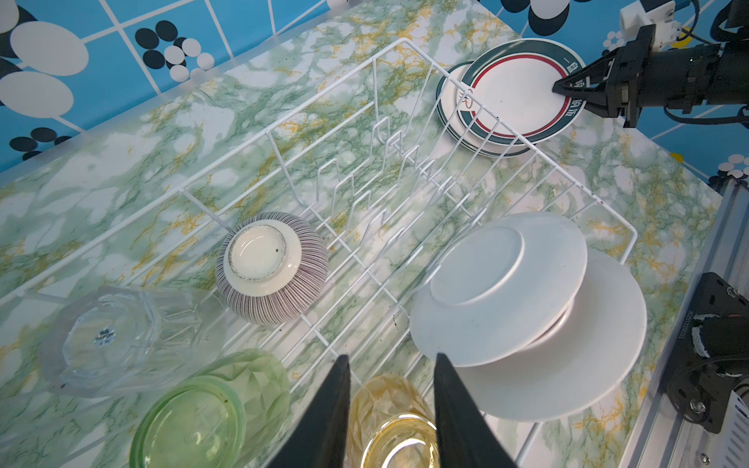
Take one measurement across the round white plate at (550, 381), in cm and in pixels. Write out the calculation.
Real size: about 14.1 cm
Edges: (494, 415), (638, 286)
Size in the image = sqrt((638 - 494)^2 + (415 - 286)^2) = 193 px
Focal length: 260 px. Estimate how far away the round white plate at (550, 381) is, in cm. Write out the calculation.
Depth = focal length * real size / size in the image = 260 * 14.1 / 193 = 19.0 cm
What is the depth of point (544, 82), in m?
0.396
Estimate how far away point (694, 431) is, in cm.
31.9
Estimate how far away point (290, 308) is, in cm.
25.6
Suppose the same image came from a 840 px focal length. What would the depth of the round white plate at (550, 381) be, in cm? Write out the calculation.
Depth = focal length * real size / size in the image = 840 * 14.1 / 193 = 61.4 cm
